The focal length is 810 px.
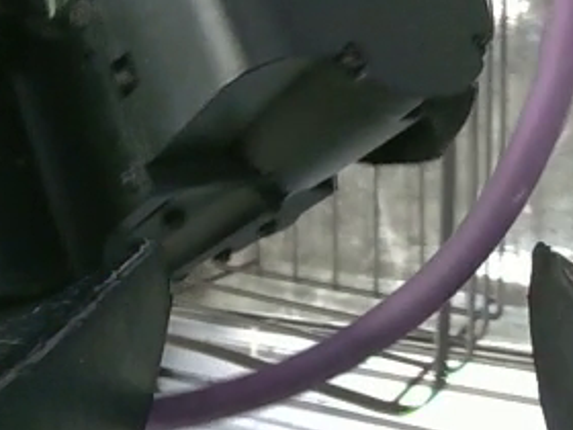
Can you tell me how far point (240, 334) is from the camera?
562 millimetres

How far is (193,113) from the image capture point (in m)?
0.142

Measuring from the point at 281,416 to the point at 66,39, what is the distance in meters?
0.407

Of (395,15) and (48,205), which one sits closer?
(395,15)

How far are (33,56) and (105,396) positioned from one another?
9.9 cm

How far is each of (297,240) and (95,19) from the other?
14.13 inches

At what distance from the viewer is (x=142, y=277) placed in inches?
5.30

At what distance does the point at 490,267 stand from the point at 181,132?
307 millimetres

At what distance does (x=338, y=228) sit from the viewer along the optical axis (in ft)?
1.614

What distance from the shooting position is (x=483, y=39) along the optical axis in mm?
163

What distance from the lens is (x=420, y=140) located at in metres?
0.184

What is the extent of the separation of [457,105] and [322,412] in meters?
0.378

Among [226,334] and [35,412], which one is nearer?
[35,412]

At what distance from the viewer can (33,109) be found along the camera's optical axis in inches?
7.44

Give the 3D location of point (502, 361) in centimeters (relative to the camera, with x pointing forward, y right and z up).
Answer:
(42.7, 11.6, -7.8)

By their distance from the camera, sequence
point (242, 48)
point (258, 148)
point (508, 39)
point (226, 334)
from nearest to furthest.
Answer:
point (242, 48) < point (258, 148) < point (508, 39) < point (226, 334)

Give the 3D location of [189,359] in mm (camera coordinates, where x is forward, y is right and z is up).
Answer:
(601, -69, -104)

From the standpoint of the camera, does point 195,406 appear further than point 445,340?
No

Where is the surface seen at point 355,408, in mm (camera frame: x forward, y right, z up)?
(500, 43, -119)

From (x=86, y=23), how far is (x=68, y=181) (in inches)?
1.43

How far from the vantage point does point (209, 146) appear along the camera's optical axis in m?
0.164

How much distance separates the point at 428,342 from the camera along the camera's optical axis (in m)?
0.457

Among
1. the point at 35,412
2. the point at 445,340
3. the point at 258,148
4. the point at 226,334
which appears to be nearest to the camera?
the point at 35,412
